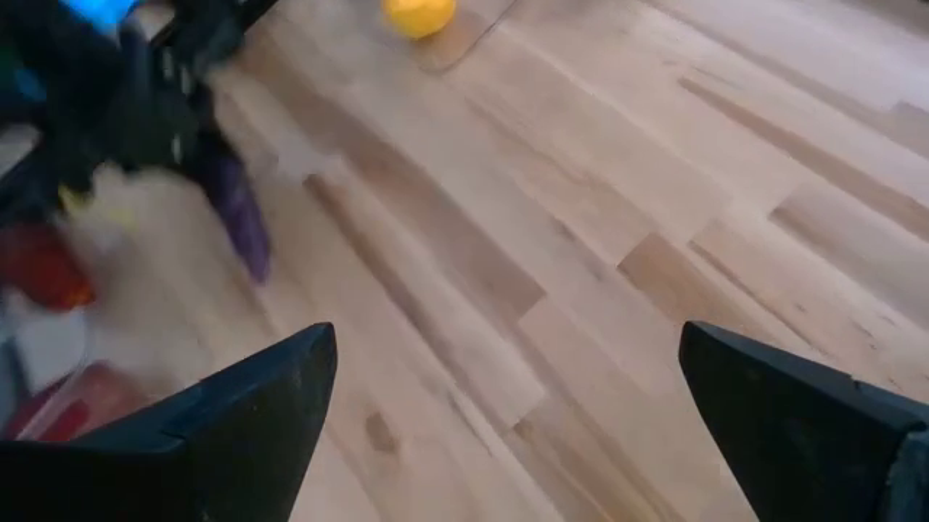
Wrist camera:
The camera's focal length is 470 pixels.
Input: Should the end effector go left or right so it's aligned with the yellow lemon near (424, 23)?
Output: left
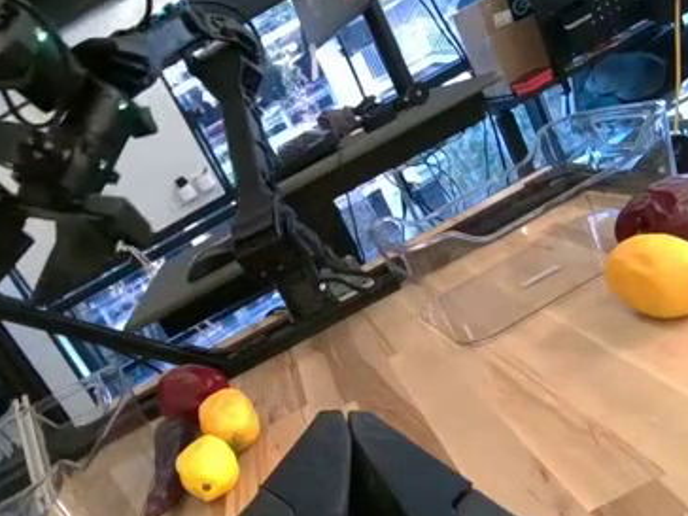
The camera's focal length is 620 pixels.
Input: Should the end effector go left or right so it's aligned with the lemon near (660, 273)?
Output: right
